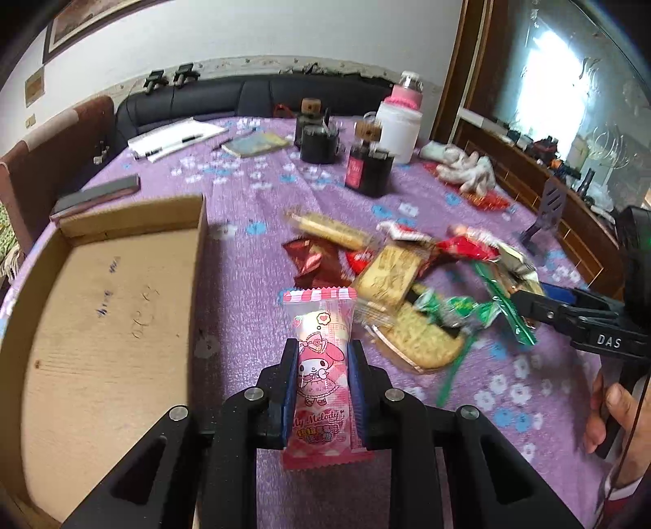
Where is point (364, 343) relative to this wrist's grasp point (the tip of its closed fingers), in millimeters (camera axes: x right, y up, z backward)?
(31, -10, -44)

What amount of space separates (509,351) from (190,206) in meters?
0.34

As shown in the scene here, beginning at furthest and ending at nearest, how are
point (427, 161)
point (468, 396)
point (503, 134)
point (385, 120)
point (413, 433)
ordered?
point (503, 134)
point (427, 161)
point (385, 120)
point (468, 396)
point (413, 433)

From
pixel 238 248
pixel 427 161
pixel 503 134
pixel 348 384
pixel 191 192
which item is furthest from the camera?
pixel 503 134

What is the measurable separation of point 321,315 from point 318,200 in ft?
0.61

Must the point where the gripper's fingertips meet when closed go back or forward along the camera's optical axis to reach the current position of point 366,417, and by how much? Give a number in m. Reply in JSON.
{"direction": "back", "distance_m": 0.058}

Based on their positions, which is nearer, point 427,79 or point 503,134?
point 503,134

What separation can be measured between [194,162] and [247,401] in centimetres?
40.4

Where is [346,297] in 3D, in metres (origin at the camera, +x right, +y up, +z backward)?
(0.014, -0.010, -0.142)

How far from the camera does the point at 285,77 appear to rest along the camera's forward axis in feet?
3.47

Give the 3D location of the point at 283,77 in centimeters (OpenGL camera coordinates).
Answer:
(-21.7, 115.0, -105.6)

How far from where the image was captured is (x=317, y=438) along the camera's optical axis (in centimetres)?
9.0

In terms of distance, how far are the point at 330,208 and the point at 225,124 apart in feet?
1.40

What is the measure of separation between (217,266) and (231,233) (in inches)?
1.79

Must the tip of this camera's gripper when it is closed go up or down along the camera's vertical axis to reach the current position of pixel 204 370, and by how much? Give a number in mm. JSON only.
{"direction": "down", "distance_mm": 24}

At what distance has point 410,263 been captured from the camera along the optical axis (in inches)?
7.78

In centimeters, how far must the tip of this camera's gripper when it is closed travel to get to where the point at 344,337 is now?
1.4

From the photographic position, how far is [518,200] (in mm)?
788

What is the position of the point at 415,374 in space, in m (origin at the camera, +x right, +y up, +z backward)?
(0.067, -0.067, -0.161)

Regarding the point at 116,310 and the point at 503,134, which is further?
the point at 503,134

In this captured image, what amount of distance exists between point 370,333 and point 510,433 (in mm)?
150

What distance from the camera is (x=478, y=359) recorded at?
172mm

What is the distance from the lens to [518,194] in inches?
30.67

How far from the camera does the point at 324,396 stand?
0.340 feet

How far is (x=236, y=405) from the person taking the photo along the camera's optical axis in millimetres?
70

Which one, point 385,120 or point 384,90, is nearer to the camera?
point 385,120

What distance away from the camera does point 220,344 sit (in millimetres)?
157
